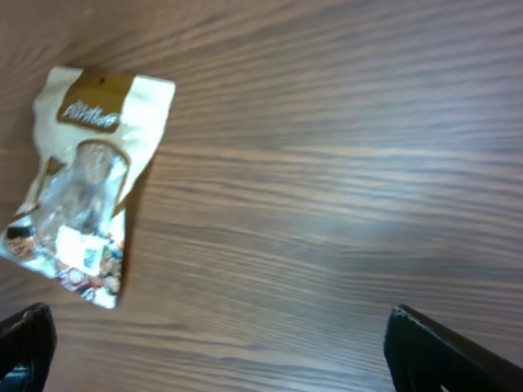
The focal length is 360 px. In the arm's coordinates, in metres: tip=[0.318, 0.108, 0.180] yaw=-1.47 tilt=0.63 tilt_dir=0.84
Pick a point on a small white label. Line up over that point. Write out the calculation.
Small white label: at (79, 248)
Where the gripper would land: (332, 245)
Gap right in the picture ≈ -0.238 m
Gap up in the picture ≈ -0.014 m
Picture right, in the arm's axes = (cos(yaw), sin(yaw)) = (cos(-1.47), sin(-1.47)) = (0.101, -0.995)
Picture up, in the arm's axes = (-sin(yaw), cos(yaw)) = (0.995, 0.101)
Move = gap right × picture right + gap up × picture up = -0.238 × (0.101, -0.995) + (-0.014) × (0.995, 0.101) = (-0.038, 0.235) m
New position = tip + move = (0.318, 0.108) + (-0.038, 0.235) = (0.280, 0.343) m
Length of the move = √((-0.038)² + 0.235²) = 0.238 m
Lined up before the move (within 0.02 m)? 0.238 ≥ 0.02, so no
